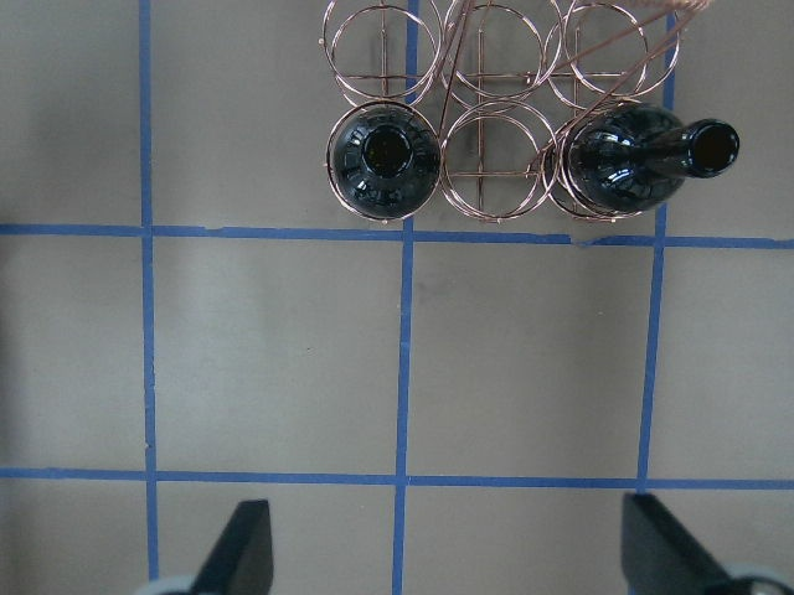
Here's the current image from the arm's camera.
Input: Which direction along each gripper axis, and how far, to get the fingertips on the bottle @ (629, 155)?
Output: right: 12.8 cm, up: 12.8 cm and forward: 20.4 cm
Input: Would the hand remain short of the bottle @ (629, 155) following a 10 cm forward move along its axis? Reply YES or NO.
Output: YES
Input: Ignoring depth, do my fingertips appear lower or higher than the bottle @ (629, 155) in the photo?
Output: lower
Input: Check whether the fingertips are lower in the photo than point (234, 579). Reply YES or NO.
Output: NO
